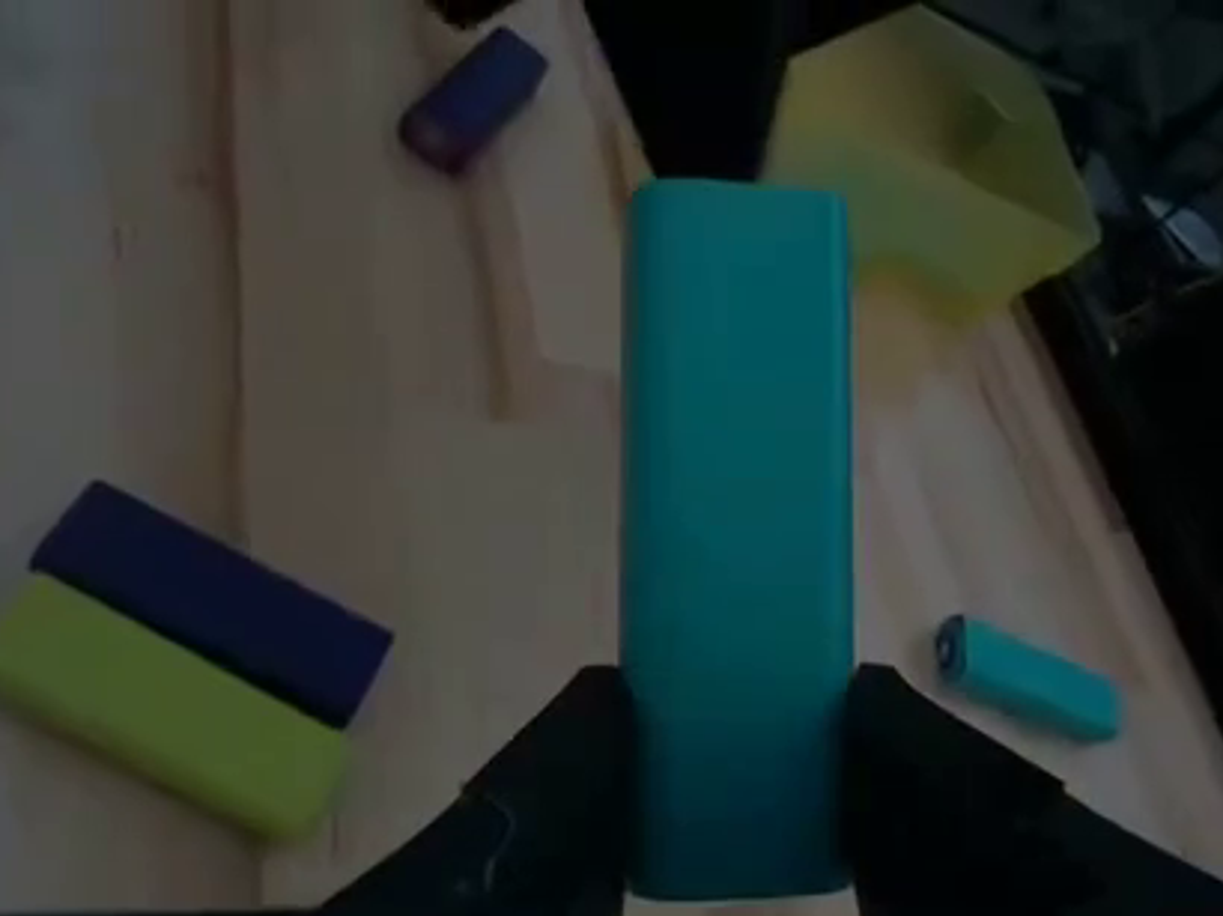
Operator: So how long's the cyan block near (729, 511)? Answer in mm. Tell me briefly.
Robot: About 73 mm, I think.
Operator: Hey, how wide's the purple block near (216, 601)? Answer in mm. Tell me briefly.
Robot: 24 mm, roughly.
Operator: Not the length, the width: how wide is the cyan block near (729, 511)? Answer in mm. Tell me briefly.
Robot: 24 mm or so.
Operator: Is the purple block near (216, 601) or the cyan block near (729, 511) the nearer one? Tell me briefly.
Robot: It looks like the cyan block is nearer.
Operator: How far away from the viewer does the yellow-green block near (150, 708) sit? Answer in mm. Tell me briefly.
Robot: About 198 mm from the camera.
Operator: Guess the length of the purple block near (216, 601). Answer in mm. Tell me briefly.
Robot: That's around 74 mm.
